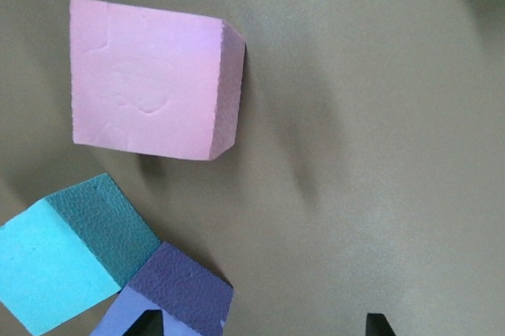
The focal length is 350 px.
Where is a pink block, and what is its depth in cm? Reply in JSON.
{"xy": [152, 82], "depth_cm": 14.7}
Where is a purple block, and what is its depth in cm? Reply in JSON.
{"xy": [169, 324], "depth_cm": 18.4}
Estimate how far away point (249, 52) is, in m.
0.197
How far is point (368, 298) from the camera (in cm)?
24.3
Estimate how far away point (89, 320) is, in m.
0.254
